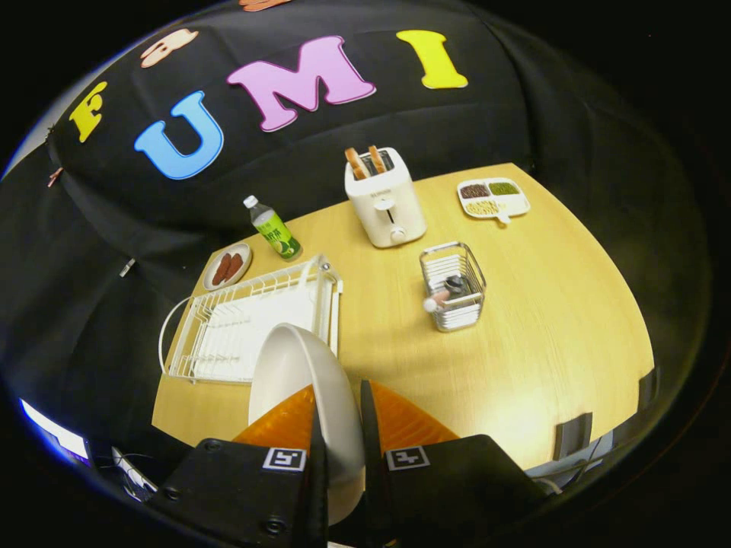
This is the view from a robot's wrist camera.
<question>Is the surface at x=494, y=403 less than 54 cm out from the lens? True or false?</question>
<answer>true</answer>
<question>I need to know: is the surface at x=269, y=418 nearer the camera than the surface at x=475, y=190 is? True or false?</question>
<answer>true</answer>
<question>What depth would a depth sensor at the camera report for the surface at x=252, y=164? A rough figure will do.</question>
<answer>62 cm</answer>
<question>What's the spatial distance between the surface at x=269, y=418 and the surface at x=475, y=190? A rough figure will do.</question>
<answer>61 cm</answer>
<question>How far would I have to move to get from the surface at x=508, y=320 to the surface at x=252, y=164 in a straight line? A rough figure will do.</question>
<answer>77 cm</answer>
